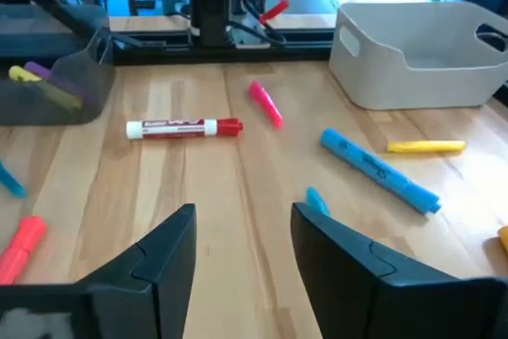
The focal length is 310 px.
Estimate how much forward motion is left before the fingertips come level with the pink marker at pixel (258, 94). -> Roughly 28.8 cm.
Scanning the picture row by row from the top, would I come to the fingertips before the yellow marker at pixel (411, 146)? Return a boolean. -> False.
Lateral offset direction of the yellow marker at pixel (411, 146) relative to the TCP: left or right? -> Right, no doubt.
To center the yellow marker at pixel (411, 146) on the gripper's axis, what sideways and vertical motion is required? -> The in-plane displacement from the gripper axis to the yellow marker at pixel (411, 146) amounts to 18.7 cm right and 3.5 cm down.
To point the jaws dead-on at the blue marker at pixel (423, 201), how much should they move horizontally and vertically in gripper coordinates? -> To center the blue marker at pixel (423, 201) on the tool axis, the gripper moves 16.3 cm right and 6.3 cm down.
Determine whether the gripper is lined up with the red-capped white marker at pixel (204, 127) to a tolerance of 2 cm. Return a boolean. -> false
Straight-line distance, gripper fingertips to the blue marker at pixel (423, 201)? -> Estimated at 22.2 cm.
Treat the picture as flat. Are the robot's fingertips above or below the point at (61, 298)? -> The robot's fingertips appear above the point at (61, 298) in the picture.
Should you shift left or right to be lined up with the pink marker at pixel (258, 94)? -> The pink marker at pixel (258, 94)? right.
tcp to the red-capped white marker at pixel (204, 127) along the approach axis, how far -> The red-capped white marker at pixel (204, 127) is 21.9 cm ahead.
